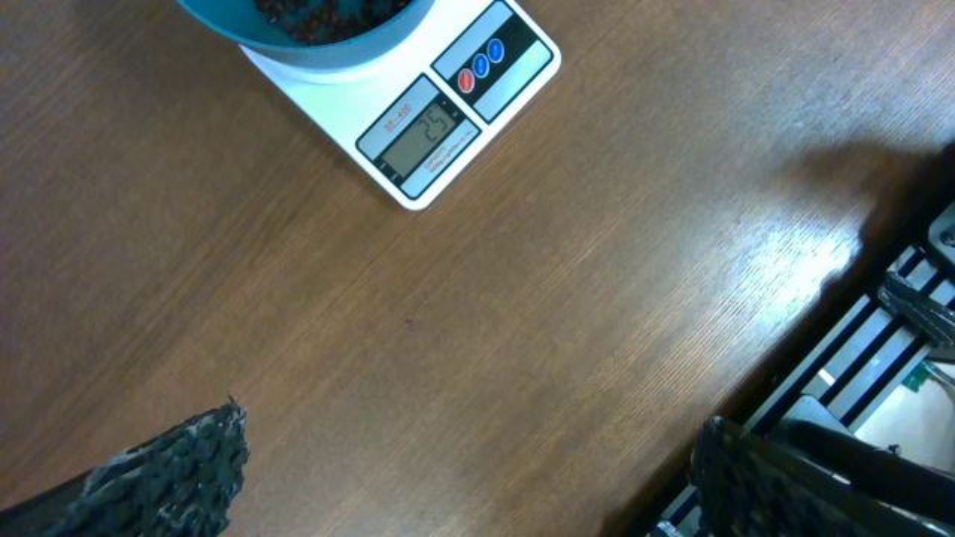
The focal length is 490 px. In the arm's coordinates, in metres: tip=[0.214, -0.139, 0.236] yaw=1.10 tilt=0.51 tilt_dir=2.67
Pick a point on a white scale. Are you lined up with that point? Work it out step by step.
White scale: pixel (412, 118)
Going straight down, the gripper lands at: (476, 335)
Offset right in the image ≈ -0.044 m
Offset up in the image ≈ 0.147 m
Image right, in the arm's axes = (cos(yaw), sin(yaw)) = (cos(1.10), sin(1.10)) = (0.454, 0.891)
Image up, in the arm's axes = (-sin(yaw), cos(yaw)) = (-0.891, 0.454)
Move = offset right × image right + offset up × image up = -0.044 × (0.454, 0.891) + 0.147 × (-0.891, 0.454) = (-0.151, 0.028) m
Target = tip + move = (0.214, -0.139) + (-0.151, 0.028) = (0.063, -0.111) m
Distance to move = √((-0.151)² + 0.028²) = 0.154 m
Lined up (within 0.02 m)? 0.154 ≥ 0.02, so no
